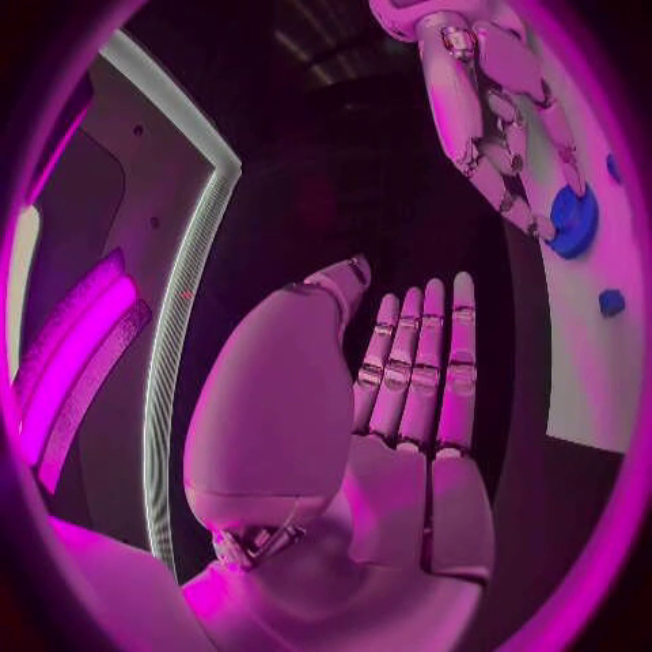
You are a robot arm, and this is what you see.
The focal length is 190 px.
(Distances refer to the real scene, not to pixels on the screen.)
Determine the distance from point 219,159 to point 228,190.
1 foot
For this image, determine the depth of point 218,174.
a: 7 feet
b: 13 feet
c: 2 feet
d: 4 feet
d
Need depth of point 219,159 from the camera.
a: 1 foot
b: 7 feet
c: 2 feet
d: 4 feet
d
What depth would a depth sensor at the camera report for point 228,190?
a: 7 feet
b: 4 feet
b
